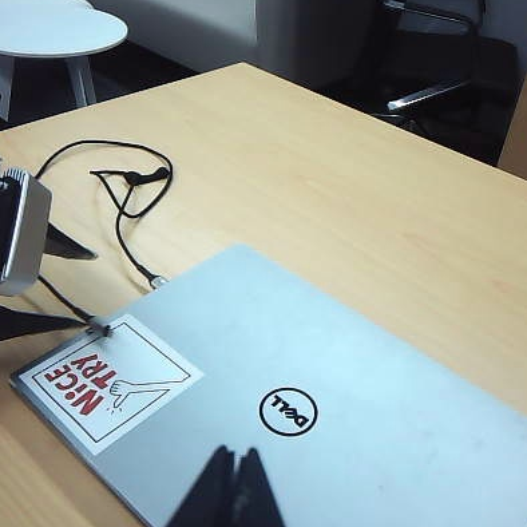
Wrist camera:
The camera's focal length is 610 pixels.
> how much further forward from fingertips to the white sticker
Approximately 24.1 cm.
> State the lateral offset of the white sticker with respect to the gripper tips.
Left 13.2 cm.
